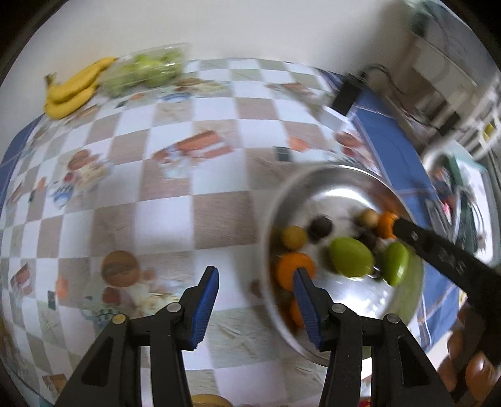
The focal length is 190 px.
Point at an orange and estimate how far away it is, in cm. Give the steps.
Pixel: (291, 262)
Opposite edges: (276, 280), (310, 258)
Size in the image = √((310 - 276)² + (280 - 258)²) = 40 px
Actual size ≈ 3.7 cm
Depth = focal length × actual size / size in the image = 190 × 3.7 / 40 = 17.6 cm
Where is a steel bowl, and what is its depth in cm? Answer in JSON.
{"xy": [338, 191], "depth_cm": 22.8}
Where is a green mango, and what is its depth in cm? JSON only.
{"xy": [397, 253], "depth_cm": 18.2}
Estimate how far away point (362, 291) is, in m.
0.192
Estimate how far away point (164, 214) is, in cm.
19.3
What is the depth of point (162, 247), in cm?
18.1
